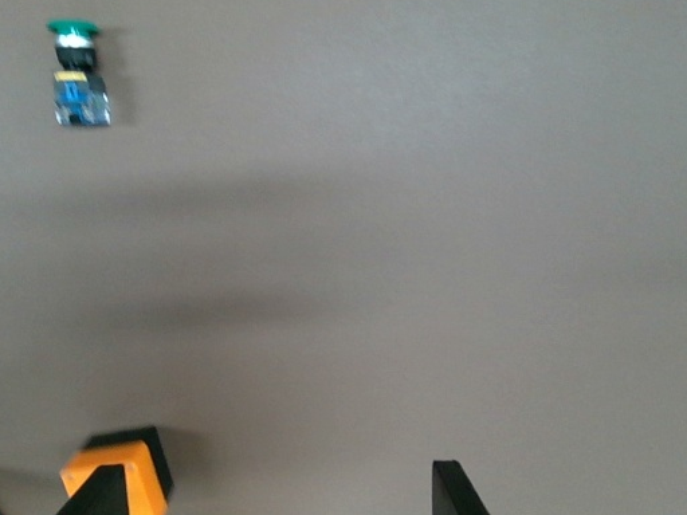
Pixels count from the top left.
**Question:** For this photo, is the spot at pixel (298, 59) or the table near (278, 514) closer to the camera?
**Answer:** the spot at pixel (298, 59)

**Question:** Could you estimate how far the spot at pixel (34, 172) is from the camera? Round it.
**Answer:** 45 centimetres

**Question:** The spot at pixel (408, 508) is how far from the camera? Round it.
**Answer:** 55 centimetres

